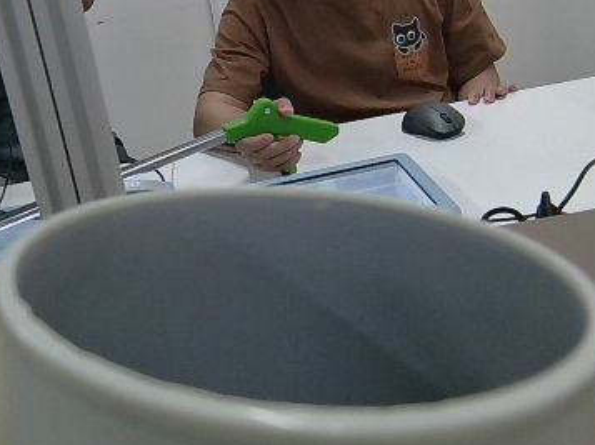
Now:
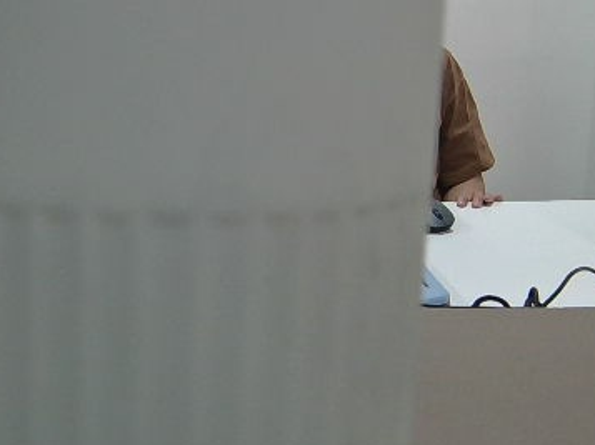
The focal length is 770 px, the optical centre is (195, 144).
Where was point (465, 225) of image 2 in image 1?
[478, 125]
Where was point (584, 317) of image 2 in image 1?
out of view
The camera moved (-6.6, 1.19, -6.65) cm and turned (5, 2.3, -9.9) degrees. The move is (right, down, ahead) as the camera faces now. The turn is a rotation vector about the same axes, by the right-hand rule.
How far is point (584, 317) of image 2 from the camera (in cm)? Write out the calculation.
Match in image 1: out of view, so can't triangulate
Depth by eye: about 64.0 cm
